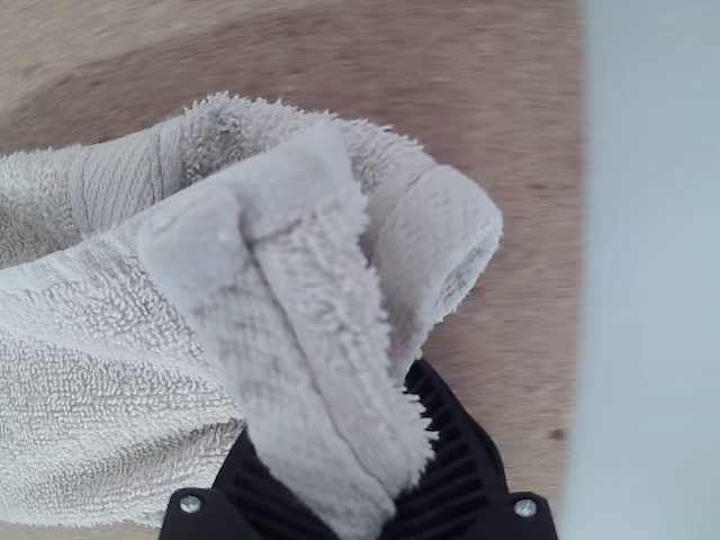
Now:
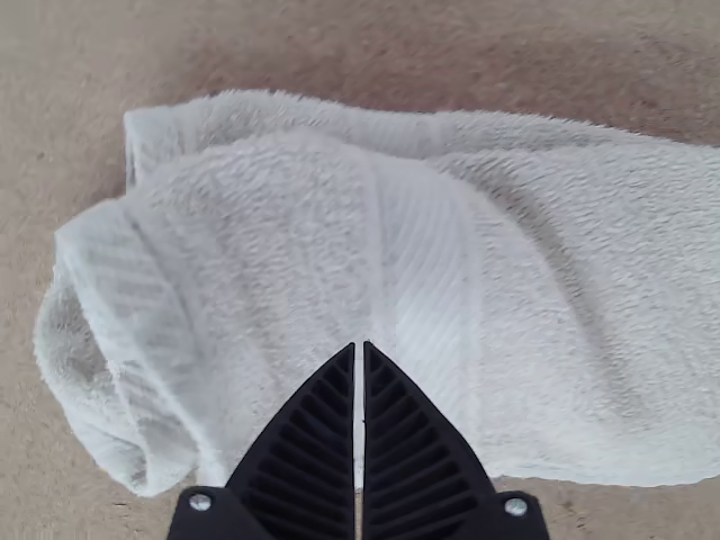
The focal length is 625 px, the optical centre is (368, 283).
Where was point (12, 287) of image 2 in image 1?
out of view
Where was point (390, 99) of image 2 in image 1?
out of view
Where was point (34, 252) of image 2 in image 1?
out of view
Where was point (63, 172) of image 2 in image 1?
out of view
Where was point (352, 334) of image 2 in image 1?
out of view
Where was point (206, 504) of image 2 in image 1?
on the gripper
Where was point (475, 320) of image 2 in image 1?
out of view
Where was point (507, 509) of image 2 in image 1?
on the gripper
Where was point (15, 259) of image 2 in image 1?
out of view
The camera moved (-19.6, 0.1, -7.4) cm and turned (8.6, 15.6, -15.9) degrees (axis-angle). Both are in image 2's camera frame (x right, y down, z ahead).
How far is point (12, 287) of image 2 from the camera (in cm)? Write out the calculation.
Same point in image 1: out of view, so can't triangulate
Estimated depth ~ 18.0 cm
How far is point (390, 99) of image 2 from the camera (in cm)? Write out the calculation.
Same point in image 1: out of view, so can't triangulate
Estimated depth ~ 18.4 cm
